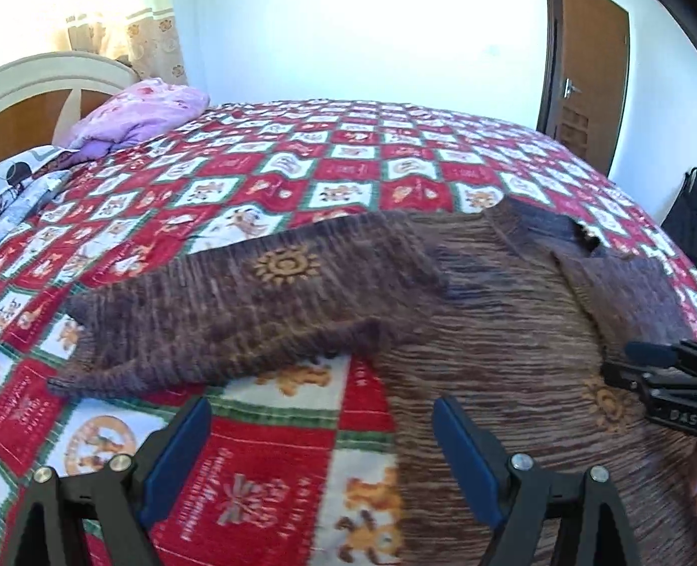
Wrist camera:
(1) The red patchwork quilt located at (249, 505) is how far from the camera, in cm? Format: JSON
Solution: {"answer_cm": 11.1}
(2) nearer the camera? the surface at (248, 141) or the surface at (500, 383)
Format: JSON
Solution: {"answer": "surface at (500, 383)"}
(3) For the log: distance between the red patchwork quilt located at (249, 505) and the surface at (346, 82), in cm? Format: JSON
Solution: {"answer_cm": 226.5}
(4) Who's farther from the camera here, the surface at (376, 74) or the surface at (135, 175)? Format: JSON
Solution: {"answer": "surface at (376, 74)"}
